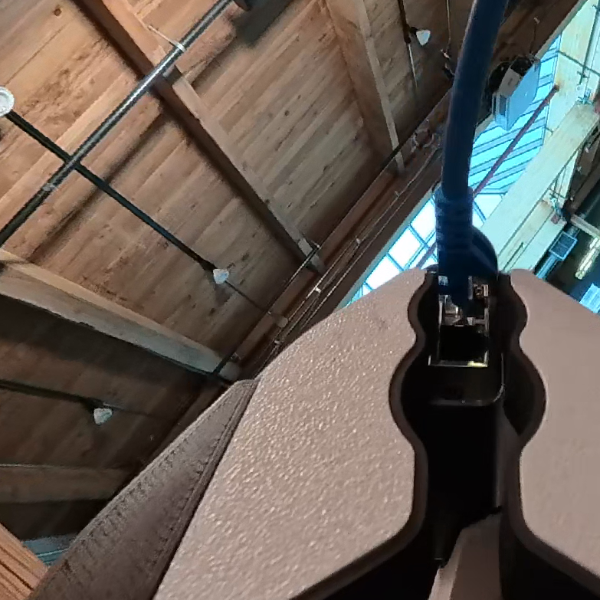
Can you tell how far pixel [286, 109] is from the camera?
465 cm
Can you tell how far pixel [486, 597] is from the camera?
13 cm
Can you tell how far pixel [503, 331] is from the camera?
12 cm
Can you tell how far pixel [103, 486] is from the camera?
538 cm
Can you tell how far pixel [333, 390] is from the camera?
9 cm
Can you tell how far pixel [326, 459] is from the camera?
8 cm
